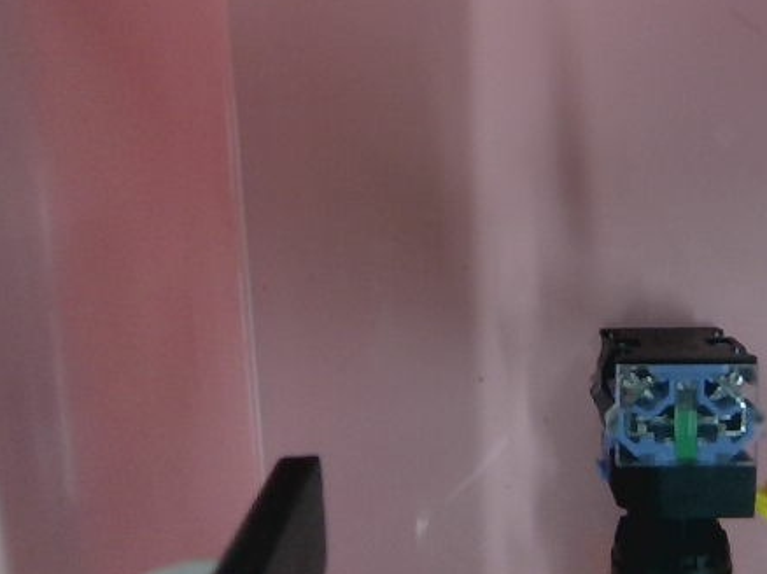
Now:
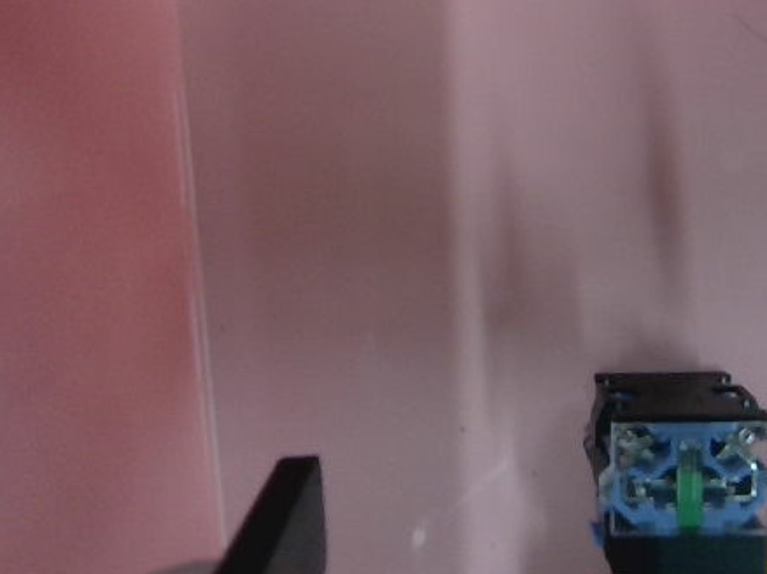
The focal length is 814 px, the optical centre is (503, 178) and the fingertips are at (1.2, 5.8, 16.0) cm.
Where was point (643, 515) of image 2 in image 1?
[644, 448]
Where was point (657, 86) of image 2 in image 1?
[658, 71]
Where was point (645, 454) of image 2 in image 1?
[646, 393]
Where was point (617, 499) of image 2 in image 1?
[621, 434]
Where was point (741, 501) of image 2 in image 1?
[732, 436]
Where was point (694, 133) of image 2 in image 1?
[691, 114]
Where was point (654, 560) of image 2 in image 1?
[654, 489]
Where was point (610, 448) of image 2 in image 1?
[615, 390]
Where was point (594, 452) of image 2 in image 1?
[600, 396]
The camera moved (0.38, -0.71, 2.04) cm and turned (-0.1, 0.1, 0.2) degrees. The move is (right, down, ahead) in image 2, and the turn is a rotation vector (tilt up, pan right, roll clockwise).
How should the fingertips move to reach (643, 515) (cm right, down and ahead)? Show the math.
Match in image 1: (644, 448)
Lens distortion: small
Without the rotation = (644, 448) rotated by (0.1, -0.1, -0.2) degrees = (643, 446)
Parallax in y = 446 - 515 = -69 px
Pixels from centre = 446 - 178 = 268 px
Depth = (focal length · move down - pixels from centre · move ahead) / parallax = (814 · (-0.71) - 268 · 2.04) / (-69) = (-577.94 - 546.72) / (-69) = -1124.66 / (-69) = 16.3 cm
Right of the camera = (x - centre x) · depth / focal length = (643 - 503) · 16.3 / 814 = 2.8 cm
Down from the camera = (y - centre y) · depth / focal length = (515 - 178) · 16.3 / 814 = 6.7 cm
From the fingertips = (right, down, depth) - fingertips = (2.8, 6.7, 16.3) - (1.2, 5.8, 16.0) = (1.6, 0.9, 0.3) cm
Between the fingers? maybe
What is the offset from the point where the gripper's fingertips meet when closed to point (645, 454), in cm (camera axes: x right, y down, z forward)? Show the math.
Match in image 1: (646, 393)
Lens distortion: small
Without the rotation = (646, 393) rotated by (0.1, -0.1, -0.2) degrees = (645, 391)
Parallax in y = 391 - 454 = -63 px
Pixels from centre = 391 - 178 = 213 px
Depth = (focal length · move down - pixels from centre · move ahead) / parallax = (814 · (-0.71) - 213 · 2.04) / (-63) = (-577.94 - 434.52) / (-63) = -1012.46 / (-63) = 16.1 cm
Right of the camera = (x - centre x) · depth / focal length = (645 - 503) · 16.1 / 814 = 2.8 cm
Down from the camera = (y - centre y) · depth / focal length = (454 - 178) · 16.1 / 814 = 5.5 cm
From the fingertips = (right, down, depth) - fingertips = (2.8, 5.5, 16.1) - (1.2, 5.8, 16.0) = (1.6, -0.3, 0.1) cm
Between the fingers? yes
